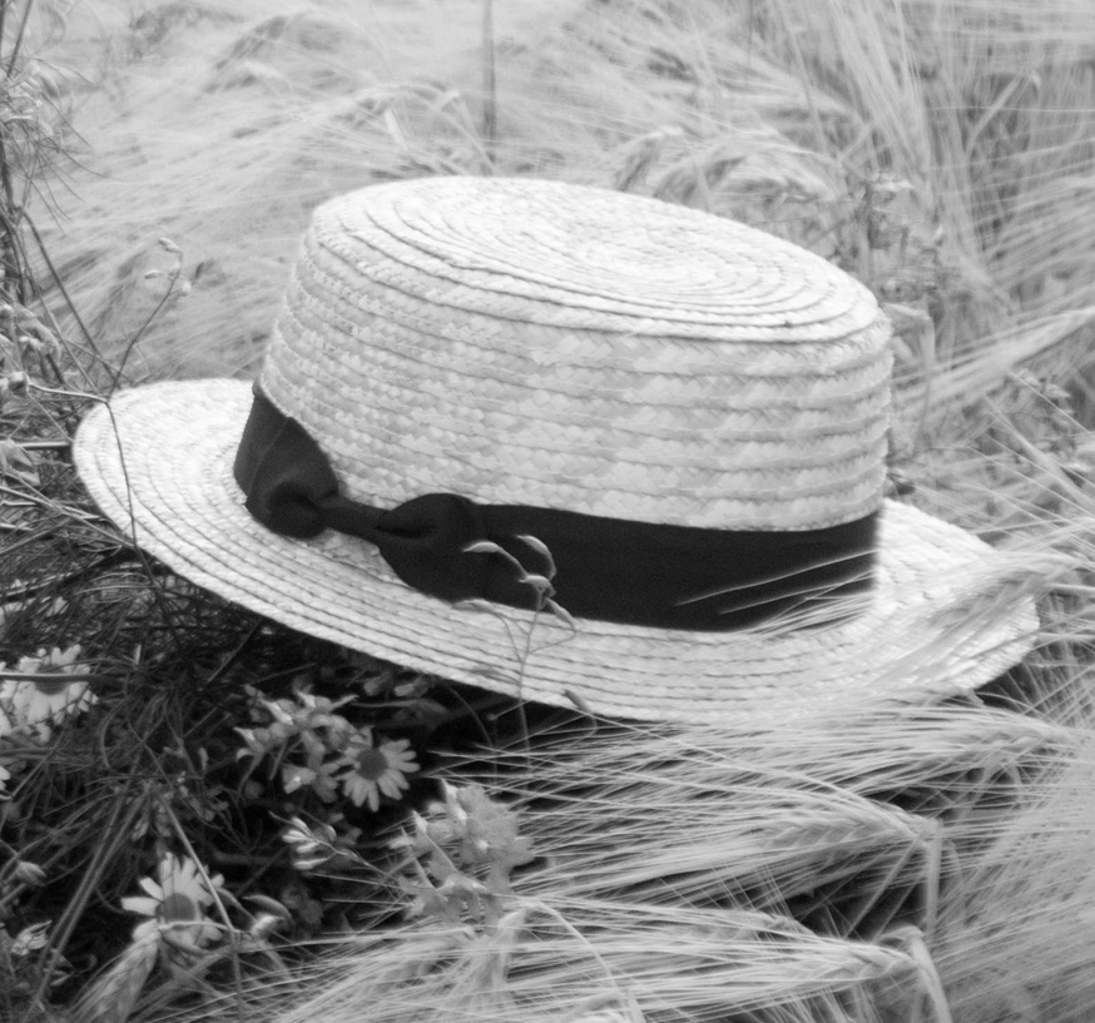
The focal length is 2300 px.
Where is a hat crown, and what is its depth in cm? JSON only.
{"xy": [581, 358], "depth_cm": 71.5}
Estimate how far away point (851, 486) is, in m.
0.770
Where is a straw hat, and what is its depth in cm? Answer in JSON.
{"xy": [579, 456], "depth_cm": 72.2}
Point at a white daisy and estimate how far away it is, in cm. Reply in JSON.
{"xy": [176, 904], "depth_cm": 66.0}
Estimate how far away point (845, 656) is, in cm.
76.3
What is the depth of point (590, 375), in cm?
71.7
